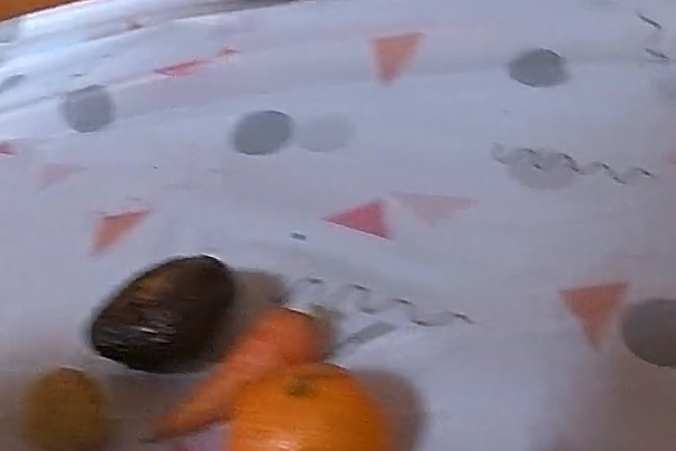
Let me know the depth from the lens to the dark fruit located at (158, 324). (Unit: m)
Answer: 0.19 metres
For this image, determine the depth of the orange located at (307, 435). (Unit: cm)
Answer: 15 centimetres
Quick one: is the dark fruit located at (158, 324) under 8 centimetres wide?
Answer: yes
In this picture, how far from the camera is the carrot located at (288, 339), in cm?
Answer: 20 centimetres
